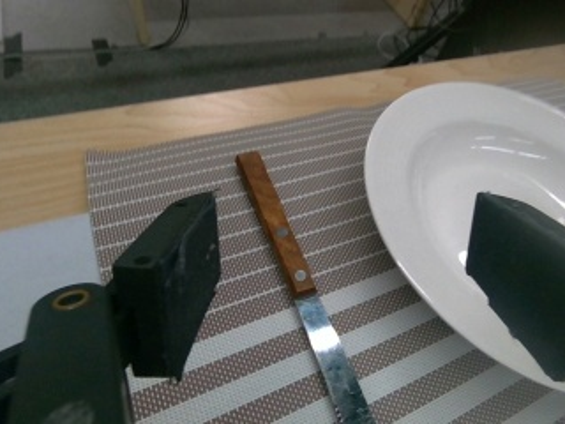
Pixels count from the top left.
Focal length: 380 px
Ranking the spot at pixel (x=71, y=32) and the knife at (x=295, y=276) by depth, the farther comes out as the spot at pixel (x=71, y=32).
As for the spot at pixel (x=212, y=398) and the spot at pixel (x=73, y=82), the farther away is the spot at pixel (x=73, y=82).
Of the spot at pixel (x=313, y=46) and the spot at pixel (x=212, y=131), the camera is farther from the spot at pixel (x=313, y=46).
